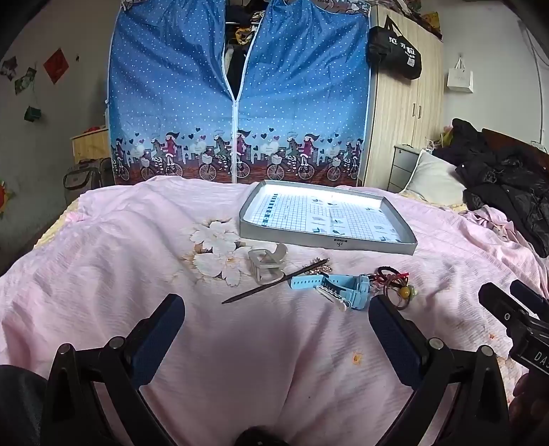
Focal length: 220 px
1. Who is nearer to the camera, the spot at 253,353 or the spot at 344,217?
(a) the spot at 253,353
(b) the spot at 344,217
(a) the spot at 253,353
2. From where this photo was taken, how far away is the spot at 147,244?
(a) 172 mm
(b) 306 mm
(b) 306 mm
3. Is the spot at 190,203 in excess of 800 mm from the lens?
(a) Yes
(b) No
(b) No
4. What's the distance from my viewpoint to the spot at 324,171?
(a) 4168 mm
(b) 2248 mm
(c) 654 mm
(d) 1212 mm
(d) 1212 mm
